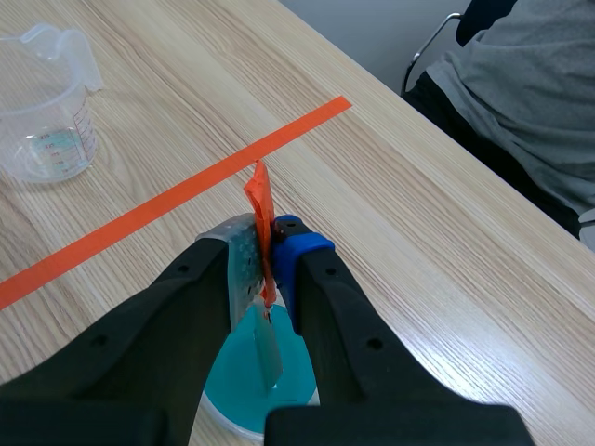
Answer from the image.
By how much does the camera's distance to point <207, 72> exceed its distance to point <363, 311>?
338 mm.
Point <519, 96> is how far from the camera?
565 mm.
Verify: point <488, 176> has smaller depth from the camera than point <475, 68>. (Y/N)
Y.
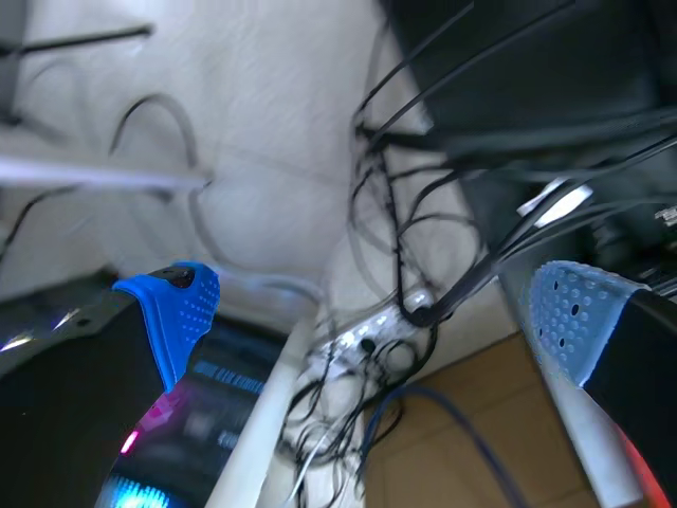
Point <252, 54> is how far from the camera?
798 mm.
Verify: point <190, 114> has smaller depth from the camera than point <471, 446>. (Y/N)
N.
